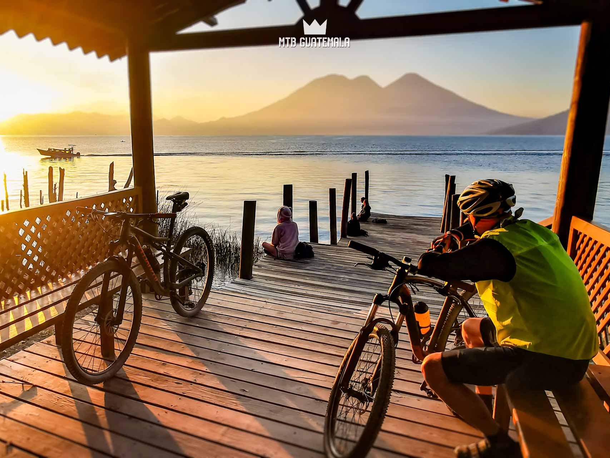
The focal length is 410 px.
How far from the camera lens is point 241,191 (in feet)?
79.9

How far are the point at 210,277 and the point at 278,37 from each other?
8.26ft

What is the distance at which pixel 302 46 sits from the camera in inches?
162

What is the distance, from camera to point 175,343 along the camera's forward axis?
130 inches

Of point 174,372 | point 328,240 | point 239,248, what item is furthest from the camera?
point 328,240

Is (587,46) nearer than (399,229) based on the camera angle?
Yes

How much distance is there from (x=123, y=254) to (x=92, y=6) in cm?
249

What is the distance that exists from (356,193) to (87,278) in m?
10.1

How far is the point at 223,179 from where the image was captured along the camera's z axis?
30.1 m

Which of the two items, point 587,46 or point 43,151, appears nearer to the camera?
point 587,46

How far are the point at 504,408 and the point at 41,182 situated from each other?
3317cm

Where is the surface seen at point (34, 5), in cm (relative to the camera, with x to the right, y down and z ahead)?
(-232, -192, 354)

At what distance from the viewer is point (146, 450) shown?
6.98 ft

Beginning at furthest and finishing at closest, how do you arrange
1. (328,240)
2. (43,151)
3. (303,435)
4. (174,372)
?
(43,151) > (328,240) > (174,372) > (303,435)

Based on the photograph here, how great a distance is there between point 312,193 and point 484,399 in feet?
69.8

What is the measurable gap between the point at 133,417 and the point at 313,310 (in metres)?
2.07

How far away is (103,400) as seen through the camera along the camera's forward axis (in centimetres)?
254

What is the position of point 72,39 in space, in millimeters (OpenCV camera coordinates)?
(-2406, -1958, 4265)

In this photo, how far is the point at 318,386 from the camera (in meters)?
2.74

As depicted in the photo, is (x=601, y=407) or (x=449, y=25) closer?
(x=601, y=407)

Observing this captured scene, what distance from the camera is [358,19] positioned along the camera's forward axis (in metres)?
3.91

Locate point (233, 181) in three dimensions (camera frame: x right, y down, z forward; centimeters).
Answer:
(-498, -332, 2864)

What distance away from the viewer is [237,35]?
4.28 m
